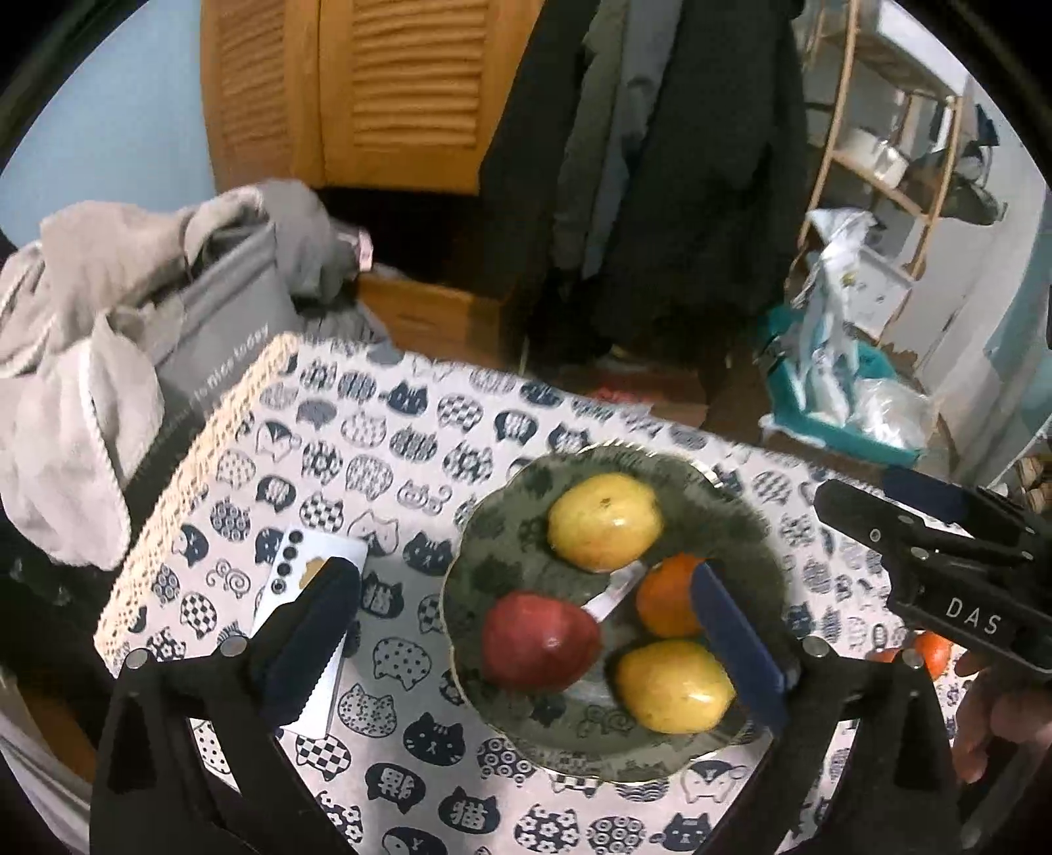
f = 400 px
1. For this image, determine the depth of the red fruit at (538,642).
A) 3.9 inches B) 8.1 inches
B
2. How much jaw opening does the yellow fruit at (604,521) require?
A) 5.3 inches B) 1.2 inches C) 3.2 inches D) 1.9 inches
C
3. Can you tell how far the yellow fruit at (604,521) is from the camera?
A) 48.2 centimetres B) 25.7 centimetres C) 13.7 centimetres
B
